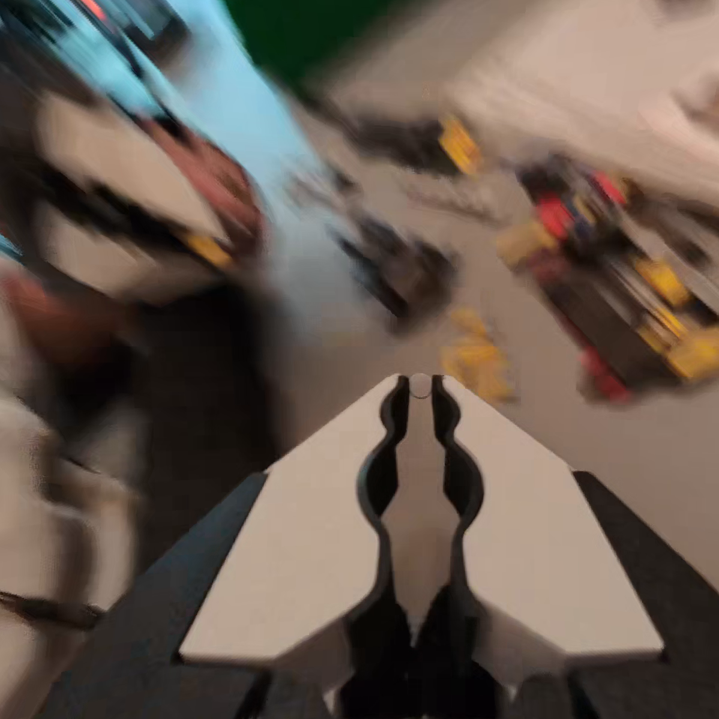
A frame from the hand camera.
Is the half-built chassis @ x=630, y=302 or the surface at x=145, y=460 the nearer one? the half-built chassis @ x=630, y=302
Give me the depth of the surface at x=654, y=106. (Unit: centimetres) approx. 24.7 centimetres
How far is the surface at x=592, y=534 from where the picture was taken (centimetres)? approx. 7.3 centimetres
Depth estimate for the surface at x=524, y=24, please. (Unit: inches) approx. 14.5 inches
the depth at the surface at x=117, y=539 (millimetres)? approx. 328 millimetres
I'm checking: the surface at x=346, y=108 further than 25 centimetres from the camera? yes
